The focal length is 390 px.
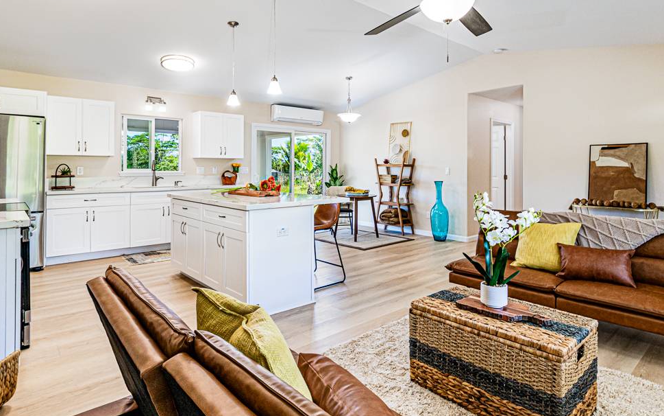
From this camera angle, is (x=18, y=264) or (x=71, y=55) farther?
(x=71, y=55)

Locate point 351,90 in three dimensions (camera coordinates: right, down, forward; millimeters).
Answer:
(354, -2135, 6903)

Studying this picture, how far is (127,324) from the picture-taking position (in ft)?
3.47

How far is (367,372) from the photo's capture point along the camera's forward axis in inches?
89.7

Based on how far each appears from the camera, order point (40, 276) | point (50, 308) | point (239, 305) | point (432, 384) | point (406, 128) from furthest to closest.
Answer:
point (406, 128) → point (40, 276) → point (50, 308) → point (432, 384) → point (239, 305)

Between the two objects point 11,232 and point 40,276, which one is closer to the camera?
point 11,232

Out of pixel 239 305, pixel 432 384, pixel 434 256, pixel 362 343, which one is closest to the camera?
pixel 239 305

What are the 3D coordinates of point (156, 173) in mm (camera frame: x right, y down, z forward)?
(-2647, -532, 5894)

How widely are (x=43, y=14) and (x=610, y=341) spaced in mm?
5518

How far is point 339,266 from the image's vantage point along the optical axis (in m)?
4.71

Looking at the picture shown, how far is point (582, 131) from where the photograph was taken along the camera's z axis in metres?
4.95

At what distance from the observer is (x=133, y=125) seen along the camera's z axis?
18.6ft

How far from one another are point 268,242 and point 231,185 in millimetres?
3707

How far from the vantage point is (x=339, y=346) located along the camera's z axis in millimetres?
2600

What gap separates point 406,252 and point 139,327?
4762mm

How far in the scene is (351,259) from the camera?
16.7 feet

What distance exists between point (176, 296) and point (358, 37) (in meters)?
3.71

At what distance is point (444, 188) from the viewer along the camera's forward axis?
6624 millimetres

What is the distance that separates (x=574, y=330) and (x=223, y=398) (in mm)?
1676

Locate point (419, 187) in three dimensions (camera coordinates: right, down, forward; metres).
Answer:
(1.61, -0.39, 7.06)

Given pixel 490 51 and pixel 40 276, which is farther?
pixel 490 51

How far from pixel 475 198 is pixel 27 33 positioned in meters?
4.66

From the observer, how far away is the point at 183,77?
547cm
